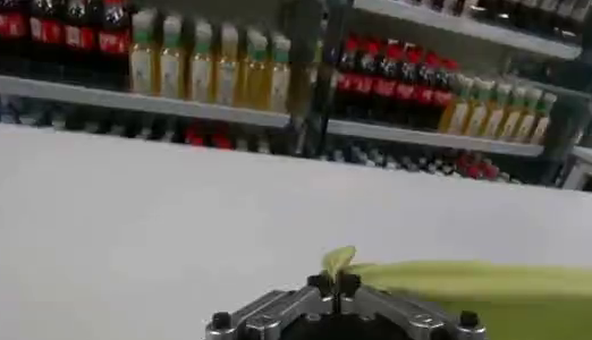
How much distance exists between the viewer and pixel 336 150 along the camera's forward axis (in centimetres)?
134.8

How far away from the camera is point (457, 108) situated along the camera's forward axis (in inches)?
48.56

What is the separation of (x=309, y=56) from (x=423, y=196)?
1.863ft

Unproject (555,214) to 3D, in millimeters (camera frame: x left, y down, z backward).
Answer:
(-445, 77, -617)

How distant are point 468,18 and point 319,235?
1061 mm

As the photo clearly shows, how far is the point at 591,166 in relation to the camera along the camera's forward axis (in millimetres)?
1175

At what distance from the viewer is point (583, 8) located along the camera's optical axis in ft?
4.036

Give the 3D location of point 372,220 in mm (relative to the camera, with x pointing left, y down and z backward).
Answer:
(-98, 64, -470)

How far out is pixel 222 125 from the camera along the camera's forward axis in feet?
4.076

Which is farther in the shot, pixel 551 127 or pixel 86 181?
pixel 551 127

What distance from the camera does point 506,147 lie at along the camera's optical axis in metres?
1.301

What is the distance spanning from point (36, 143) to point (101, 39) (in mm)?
557

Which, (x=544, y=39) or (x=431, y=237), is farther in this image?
(x=544, y=39)

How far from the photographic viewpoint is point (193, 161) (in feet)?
1.742

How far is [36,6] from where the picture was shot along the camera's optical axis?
0.892 meters

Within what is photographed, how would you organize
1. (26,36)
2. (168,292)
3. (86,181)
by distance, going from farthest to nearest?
(26,36), (86,181), (168,292)

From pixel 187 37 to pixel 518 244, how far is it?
2.995 ft

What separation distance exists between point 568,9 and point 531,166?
55.2 centimetres

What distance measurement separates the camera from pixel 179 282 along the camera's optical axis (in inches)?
12.03

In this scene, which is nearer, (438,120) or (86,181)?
(86,181)

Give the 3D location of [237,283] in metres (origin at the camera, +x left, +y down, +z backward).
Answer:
(0.049, 0.097, -0.316)

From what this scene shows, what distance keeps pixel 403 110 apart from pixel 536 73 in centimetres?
69.5

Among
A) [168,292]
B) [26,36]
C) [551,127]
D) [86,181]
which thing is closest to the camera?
[168,292]
